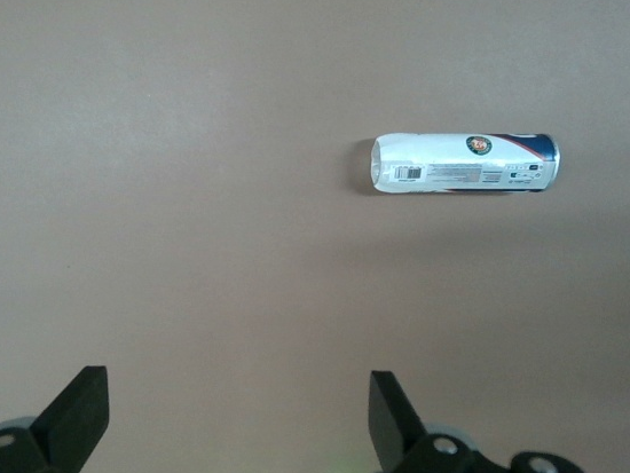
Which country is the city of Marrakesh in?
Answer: Marrakesh is in Morocco.
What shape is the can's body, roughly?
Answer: roughly a cylinder
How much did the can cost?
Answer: The photo doesn't show what the can cost, so I can't tell.
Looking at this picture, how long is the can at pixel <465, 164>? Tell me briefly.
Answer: Around 222 mm, longest side.
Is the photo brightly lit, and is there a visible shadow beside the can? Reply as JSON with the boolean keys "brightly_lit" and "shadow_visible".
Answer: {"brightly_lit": false, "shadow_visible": true}
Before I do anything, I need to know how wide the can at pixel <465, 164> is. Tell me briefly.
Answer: Maybe 68 mm.
